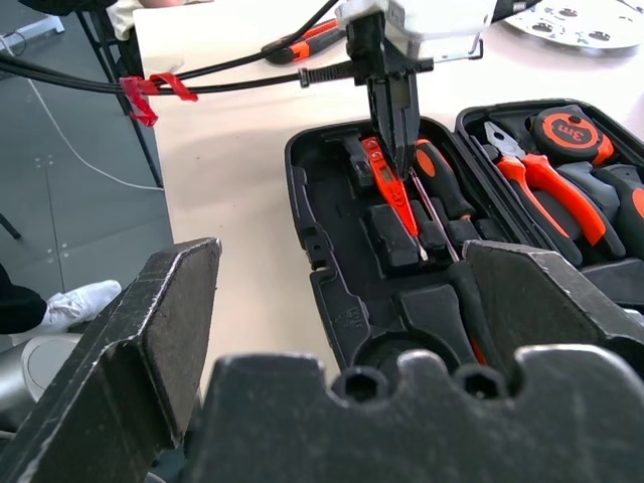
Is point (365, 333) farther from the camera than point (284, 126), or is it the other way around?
Point (284, 126) lies farther out.
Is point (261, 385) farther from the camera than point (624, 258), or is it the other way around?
Point (624, 258) lies farther out.
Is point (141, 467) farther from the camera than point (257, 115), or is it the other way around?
Point (257, 115) lies farther out.
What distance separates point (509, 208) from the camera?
It's roughly 0.273 meters from the lens.
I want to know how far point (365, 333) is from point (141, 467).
Straight line: 0.164 meters.
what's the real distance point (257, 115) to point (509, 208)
I'd say 0.236 meters.
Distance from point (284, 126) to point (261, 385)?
0.339 meters
